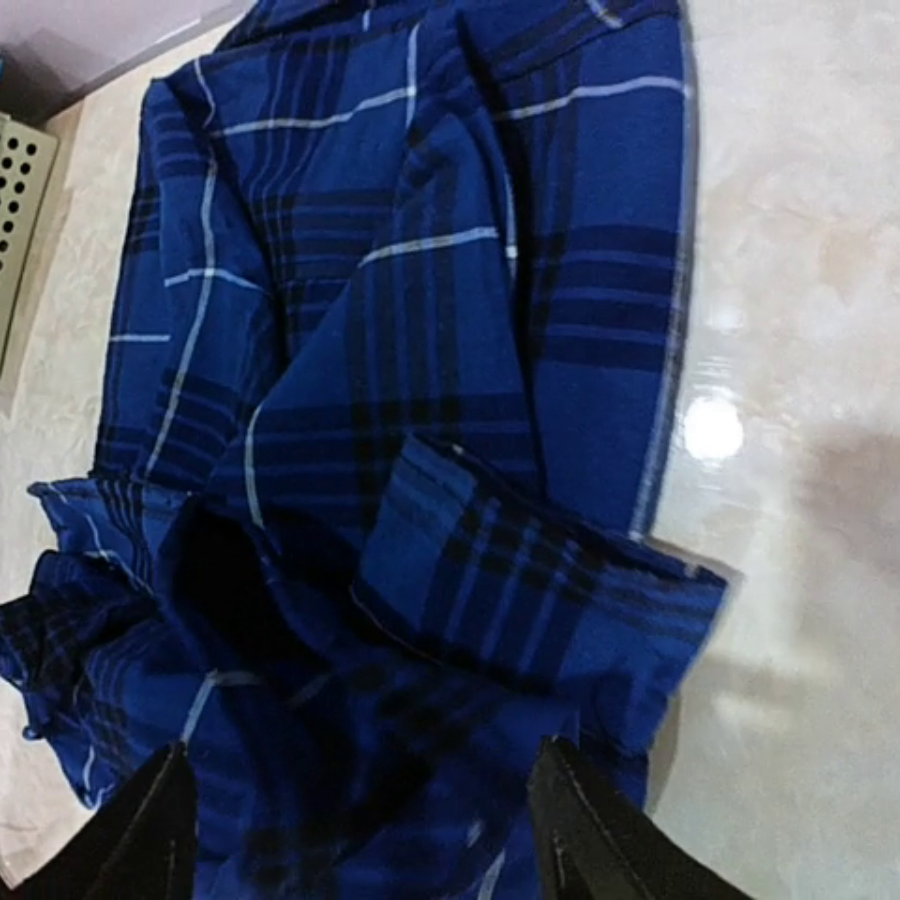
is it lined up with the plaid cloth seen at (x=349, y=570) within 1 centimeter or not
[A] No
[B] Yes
A
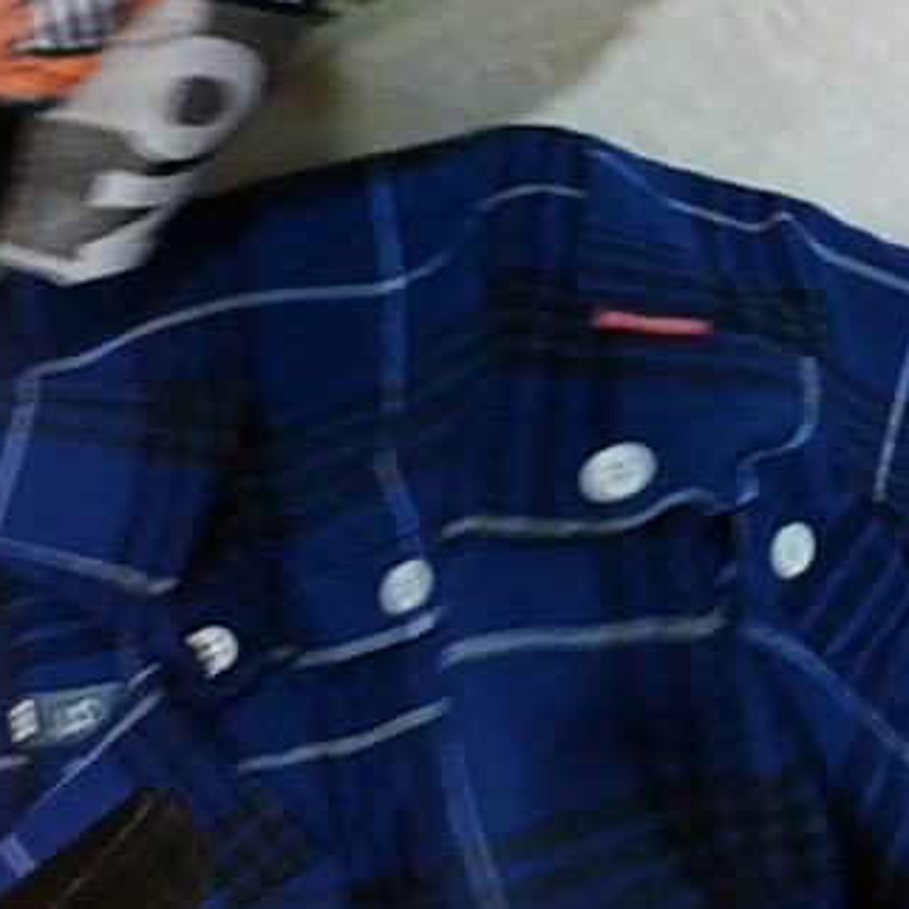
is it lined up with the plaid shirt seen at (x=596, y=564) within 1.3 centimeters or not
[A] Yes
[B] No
B
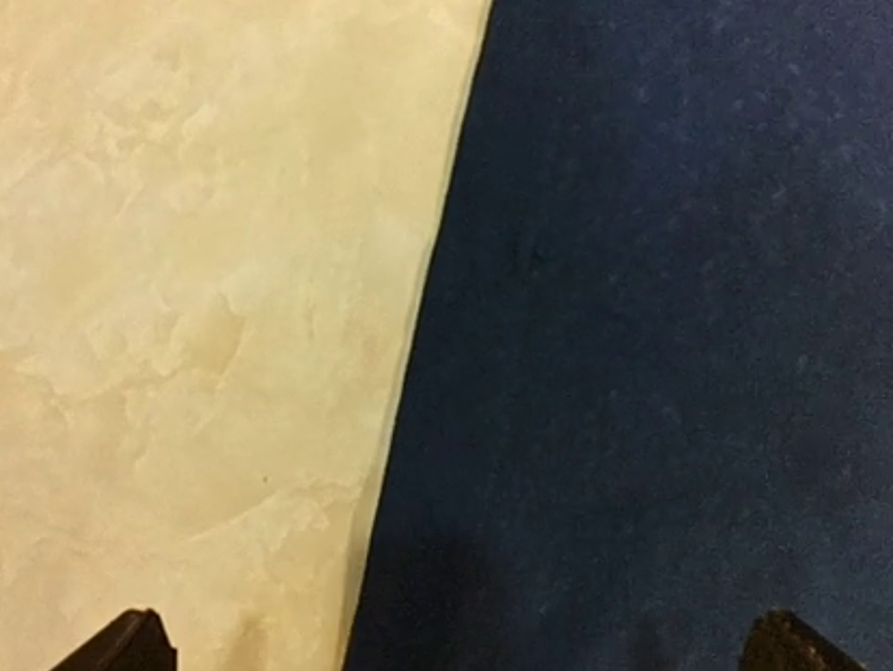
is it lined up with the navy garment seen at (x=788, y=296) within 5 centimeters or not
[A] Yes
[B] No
B
